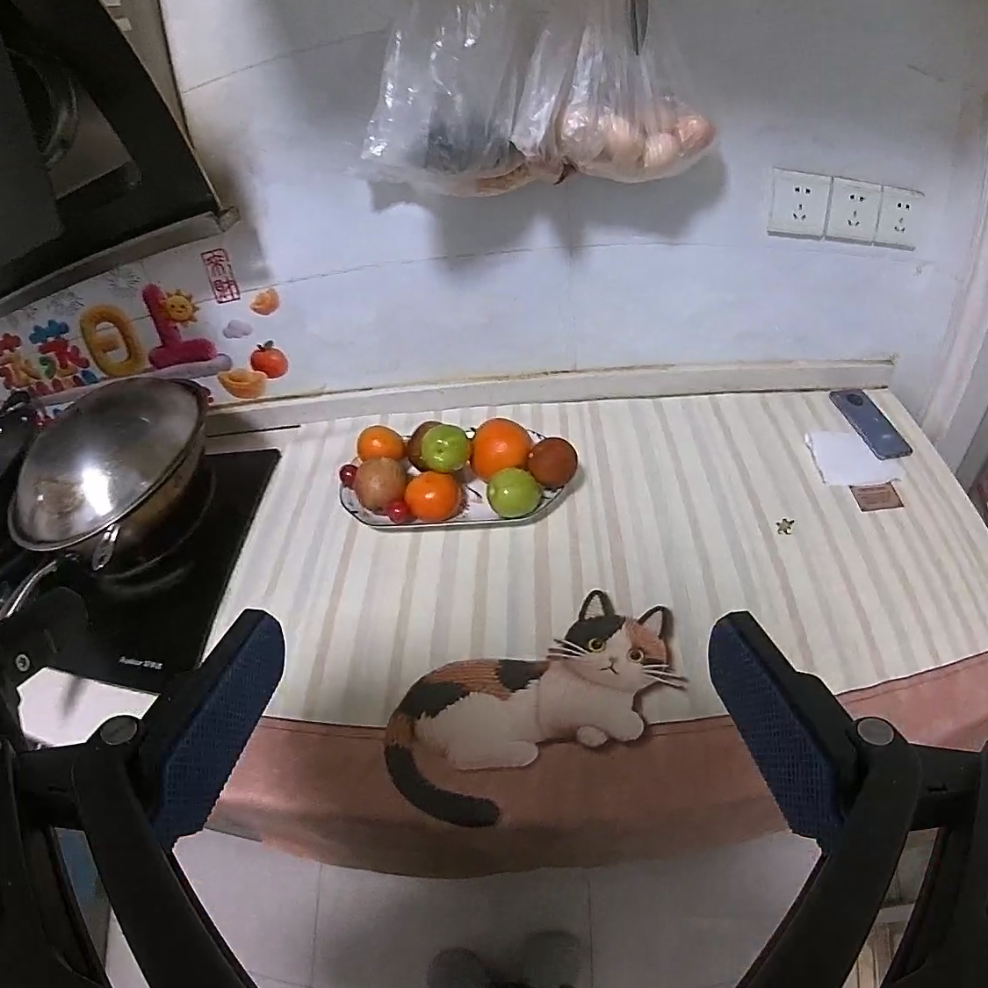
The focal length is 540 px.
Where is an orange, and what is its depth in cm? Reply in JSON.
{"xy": [500, 443], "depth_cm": 61.1}
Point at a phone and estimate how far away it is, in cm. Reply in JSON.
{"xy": [885, 443], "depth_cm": 63.2}
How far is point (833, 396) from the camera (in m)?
0.723
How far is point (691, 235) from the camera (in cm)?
61.2
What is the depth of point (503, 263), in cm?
65.1
